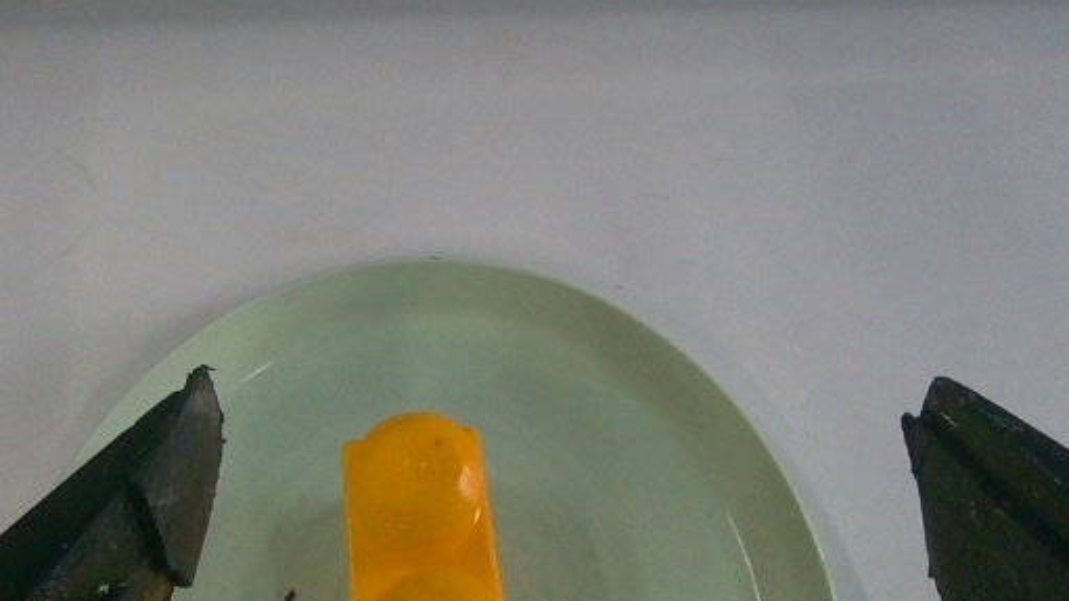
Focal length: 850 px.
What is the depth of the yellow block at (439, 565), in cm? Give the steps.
Physical span ≈ 2.8 cm
Edges: (347, 571), (495, 562)
Apparent span = √((495 - 347)² + (571 - 562)²) = 148 px
Distance = focal length · physical span / apparent span = 850 · 2.8 / 148 = 16.1 cm
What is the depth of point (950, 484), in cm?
9.3
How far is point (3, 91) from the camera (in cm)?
30.8
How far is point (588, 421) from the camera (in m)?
0.23
